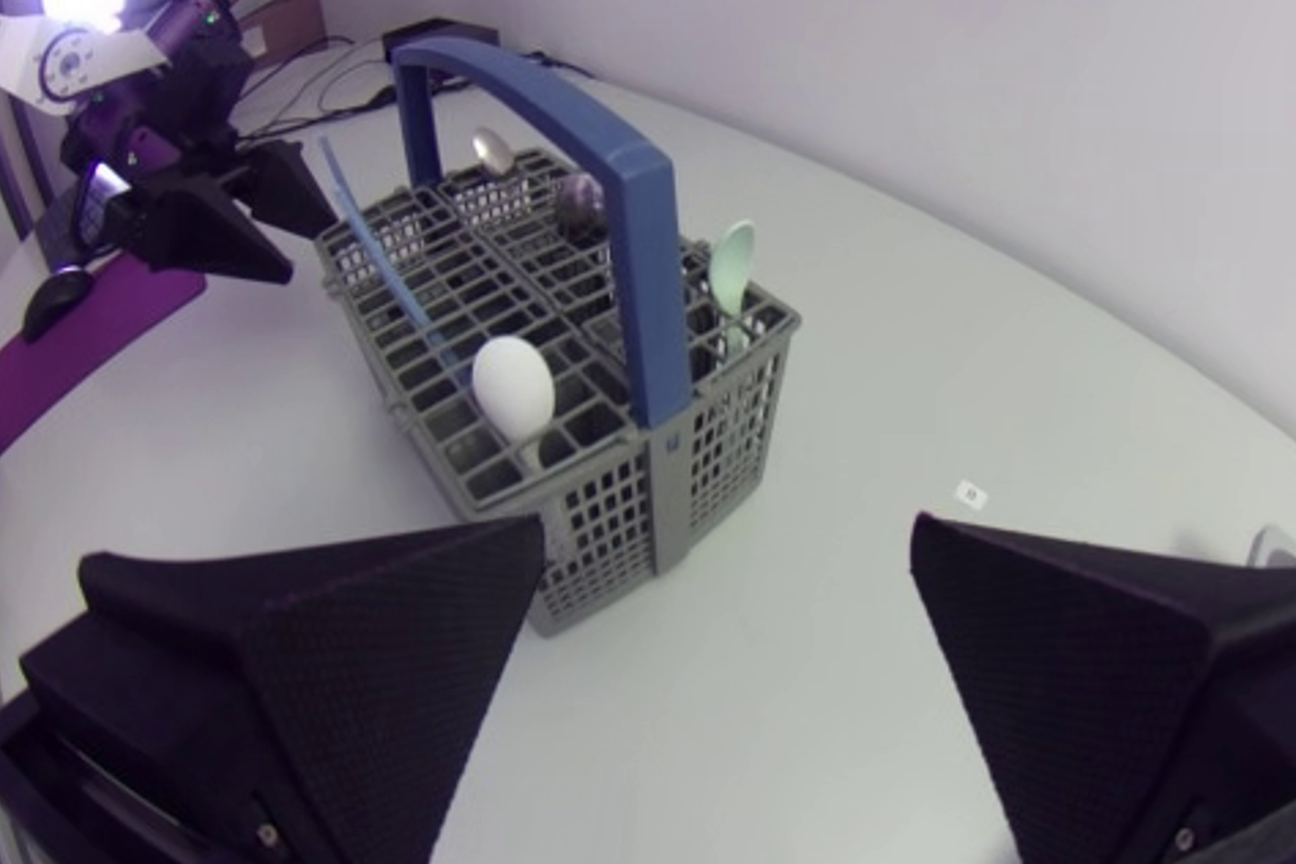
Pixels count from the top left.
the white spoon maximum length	3.7 centimetres.
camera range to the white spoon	18.3 centimetres.
